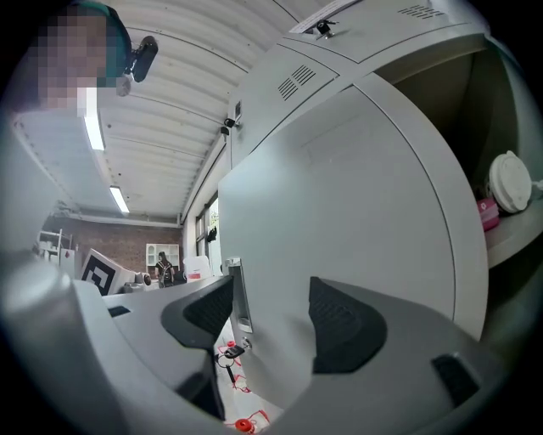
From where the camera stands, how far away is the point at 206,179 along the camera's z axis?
6.996 ft

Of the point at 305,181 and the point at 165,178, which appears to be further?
the point at 165,178

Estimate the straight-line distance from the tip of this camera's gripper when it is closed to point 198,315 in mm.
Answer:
67

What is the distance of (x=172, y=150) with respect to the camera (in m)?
1.62

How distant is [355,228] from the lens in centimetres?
9.6

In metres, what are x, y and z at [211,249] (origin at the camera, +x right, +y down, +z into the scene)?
(-1.255, 0.739, 2.500)

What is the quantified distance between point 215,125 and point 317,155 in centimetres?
197.0

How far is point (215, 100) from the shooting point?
3.797ft

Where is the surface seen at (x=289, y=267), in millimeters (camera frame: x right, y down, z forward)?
(19, 54, 124)

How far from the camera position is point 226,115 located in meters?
1.39

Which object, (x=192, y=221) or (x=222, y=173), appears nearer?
(x=222, y=173)

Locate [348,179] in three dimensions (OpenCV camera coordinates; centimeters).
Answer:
(6.8, -3.1, 10.2)

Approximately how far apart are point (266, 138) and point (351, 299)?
0.742 feet

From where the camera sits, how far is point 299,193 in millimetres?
126

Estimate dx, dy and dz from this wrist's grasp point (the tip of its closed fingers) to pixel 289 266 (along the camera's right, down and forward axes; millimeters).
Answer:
(26, 0, 17)

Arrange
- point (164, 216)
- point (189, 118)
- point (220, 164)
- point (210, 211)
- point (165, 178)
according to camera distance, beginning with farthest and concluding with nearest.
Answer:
point (164, 216), point (210, 211), point (165, 178), point (220, 164), point (189, 118)

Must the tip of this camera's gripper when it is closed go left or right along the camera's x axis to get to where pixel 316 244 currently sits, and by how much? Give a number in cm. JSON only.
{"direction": "right", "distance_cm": 4.8}

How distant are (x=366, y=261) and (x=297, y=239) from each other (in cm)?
6.5

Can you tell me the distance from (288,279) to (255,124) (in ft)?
0.90

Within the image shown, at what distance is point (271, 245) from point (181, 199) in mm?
3712

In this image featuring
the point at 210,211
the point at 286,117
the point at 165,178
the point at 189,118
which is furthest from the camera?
the point at 210,211

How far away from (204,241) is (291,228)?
3.19 m

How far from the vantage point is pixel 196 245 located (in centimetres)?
332.2

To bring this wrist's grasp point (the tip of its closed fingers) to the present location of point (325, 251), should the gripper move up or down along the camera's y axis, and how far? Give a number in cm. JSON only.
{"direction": "up", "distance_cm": 2.0}

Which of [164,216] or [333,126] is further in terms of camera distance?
[164,216]

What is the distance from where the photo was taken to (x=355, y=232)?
0.10 m

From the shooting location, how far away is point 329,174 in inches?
4.35
